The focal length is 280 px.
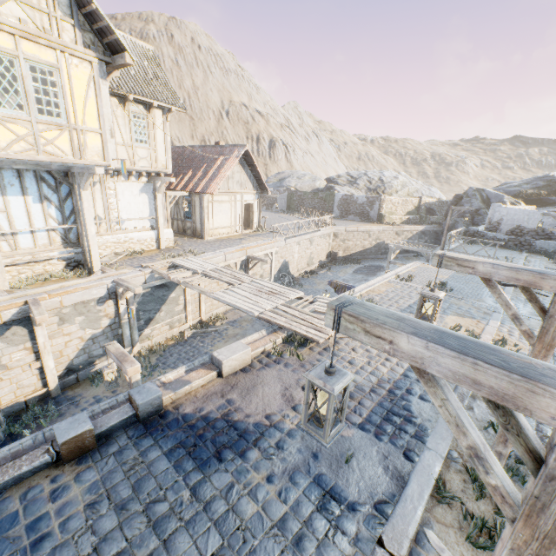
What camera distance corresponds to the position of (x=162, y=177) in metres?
13.8

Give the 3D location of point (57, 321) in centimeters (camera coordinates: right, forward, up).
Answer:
(-714, 901, -139)

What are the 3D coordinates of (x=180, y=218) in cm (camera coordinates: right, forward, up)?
(-671, 1908, 408)

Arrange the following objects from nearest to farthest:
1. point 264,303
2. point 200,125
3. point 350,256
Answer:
point 264,303
point 350,256
point 200,125

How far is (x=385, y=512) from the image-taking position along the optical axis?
137 inches

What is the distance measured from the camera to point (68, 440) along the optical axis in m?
3.74

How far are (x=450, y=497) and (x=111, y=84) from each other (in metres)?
15.9

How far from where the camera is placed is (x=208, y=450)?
13.5 ft

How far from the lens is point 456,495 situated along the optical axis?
3508mm

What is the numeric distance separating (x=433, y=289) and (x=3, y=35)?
36.2 feet

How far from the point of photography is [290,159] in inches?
2581

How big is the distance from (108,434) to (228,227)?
54.8 ft

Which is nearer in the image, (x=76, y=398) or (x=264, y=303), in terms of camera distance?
(x=264, y=303)

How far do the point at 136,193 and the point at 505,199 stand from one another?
35.2 meters

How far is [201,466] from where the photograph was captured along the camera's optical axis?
3.89 meters

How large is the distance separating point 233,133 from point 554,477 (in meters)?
74.5

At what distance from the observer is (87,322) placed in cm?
978

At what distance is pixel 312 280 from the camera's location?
21.9 metres

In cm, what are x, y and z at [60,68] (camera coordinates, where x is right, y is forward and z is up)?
(-600, 766, 578)

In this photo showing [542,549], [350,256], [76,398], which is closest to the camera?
[542,549]

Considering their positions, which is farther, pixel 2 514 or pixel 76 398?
pixel 76 398

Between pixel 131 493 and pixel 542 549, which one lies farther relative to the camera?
pixel 131 493

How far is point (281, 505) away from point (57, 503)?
2708 mm
